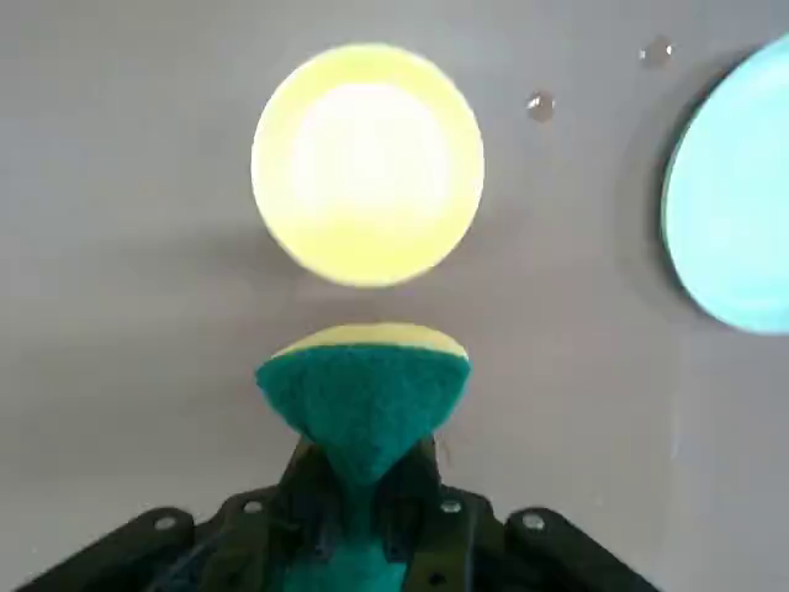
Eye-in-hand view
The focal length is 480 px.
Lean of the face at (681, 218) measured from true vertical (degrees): 62
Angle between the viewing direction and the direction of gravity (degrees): 16
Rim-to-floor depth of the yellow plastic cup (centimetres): 4.0
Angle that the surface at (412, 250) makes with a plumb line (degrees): 19
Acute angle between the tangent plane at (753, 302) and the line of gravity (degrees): 68
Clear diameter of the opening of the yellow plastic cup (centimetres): 11.3
